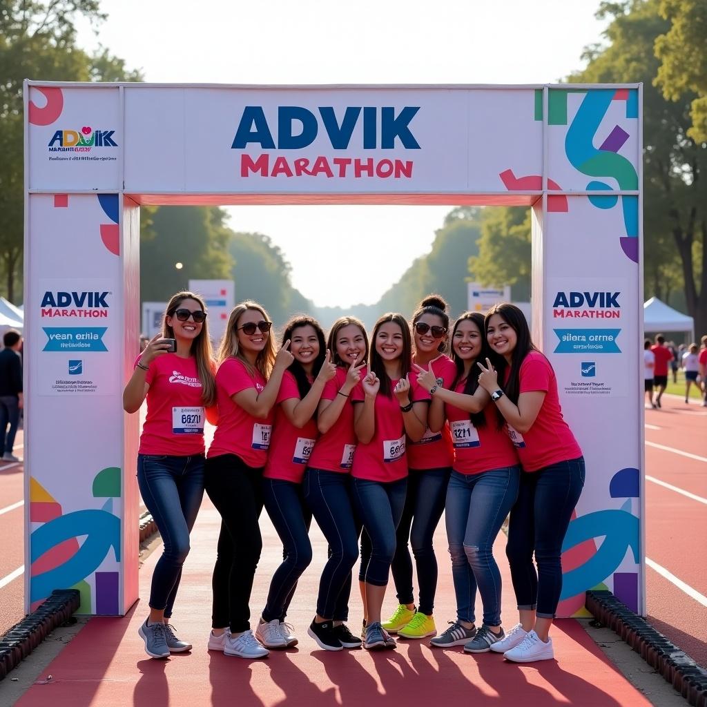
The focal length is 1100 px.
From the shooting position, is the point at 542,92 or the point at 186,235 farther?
the point at 186,235

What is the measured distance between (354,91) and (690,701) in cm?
437

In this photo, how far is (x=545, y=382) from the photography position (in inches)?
248

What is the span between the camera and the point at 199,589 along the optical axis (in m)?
8.33

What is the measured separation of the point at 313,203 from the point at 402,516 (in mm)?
2370

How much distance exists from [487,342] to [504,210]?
55738 mm

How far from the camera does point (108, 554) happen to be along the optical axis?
750 cm

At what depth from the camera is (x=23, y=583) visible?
27.3ft

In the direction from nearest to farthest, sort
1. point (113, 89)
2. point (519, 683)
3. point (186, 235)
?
point (519, 683)
point (113, 89)
point (186, 235)

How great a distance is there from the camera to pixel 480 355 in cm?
661

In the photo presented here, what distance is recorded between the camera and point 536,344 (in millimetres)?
7906

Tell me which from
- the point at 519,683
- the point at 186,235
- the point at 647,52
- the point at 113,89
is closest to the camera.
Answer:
the point at 519,683

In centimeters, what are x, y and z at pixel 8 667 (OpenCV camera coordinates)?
(-191, 175, 609)

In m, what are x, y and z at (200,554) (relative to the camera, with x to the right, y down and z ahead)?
(-1.36, 1.79, 9.74)

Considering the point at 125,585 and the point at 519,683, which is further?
the point at 125,585

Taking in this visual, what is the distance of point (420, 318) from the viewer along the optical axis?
22.1ft

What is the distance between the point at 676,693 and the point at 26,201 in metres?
5.06

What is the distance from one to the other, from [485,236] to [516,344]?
205ft

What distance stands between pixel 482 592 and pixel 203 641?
5.81ft

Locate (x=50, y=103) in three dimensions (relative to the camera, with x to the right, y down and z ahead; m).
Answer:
(-2.05, -1.70, 7.43)

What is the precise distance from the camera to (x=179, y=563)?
6.35m

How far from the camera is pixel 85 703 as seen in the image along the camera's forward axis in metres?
5.62

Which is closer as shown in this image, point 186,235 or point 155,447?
point 155,447
